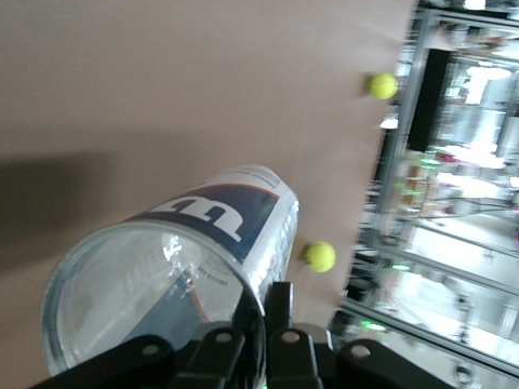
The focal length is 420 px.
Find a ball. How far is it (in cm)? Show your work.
Pixel: (319, 253)
Edges: (304, 256), (335, 256)
Span in pixels = 335 - 304 = 31 px
True span ≈ 7.1 cm
Distance from the camera = focal length * true span / span in pixels = 420 * 7.1 / 31 = 96.2 cm
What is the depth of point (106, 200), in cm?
34.4
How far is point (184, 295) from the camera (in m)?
0.200
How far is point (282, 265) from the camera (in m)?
0.174
